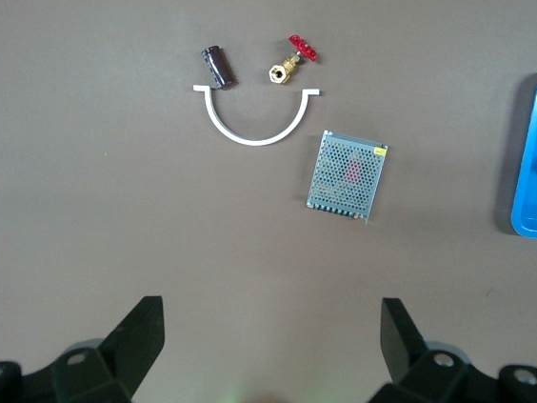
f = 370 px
How far should the jaws open to grab the perforated metal box?
[A] 18.9 centimeters
[B] 10.0 centimeters

B

Distance between the perforated metal box seen at (350,162) and the white curved clip seen at (308,92) please
[A] 12.7 centimeters
[B] 6.5 centimeters
[C] 24.9 centimeters

A

i need the depth for the perforated metal box
[A] 57.8 centimeters
[B] 103.5 centimeters
[C] 32.3 centimeters
[D] 18.1 centimeters

A

